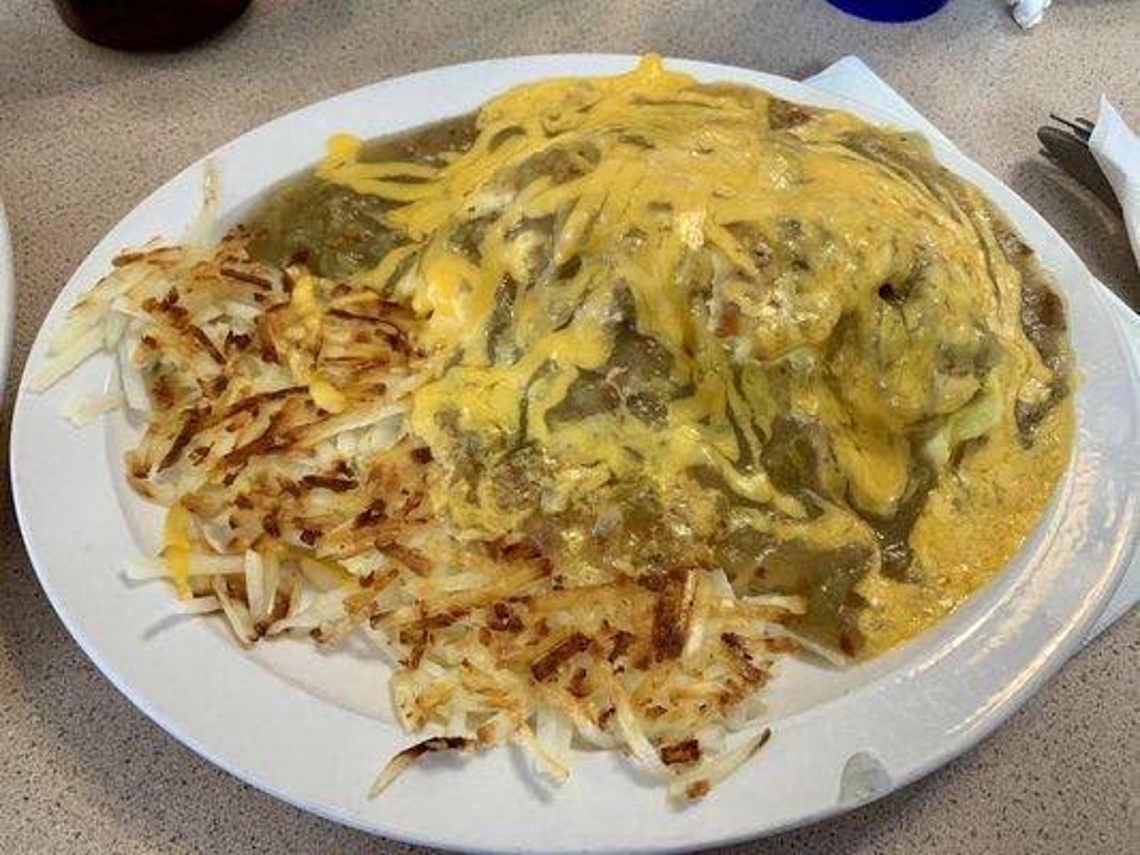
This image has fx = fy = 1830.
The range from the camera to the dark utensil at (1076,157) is 24 inches.
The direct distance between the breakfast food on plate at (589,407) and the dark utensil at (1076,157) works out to 8 inches.
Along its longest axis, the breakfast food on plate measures 11 inches.
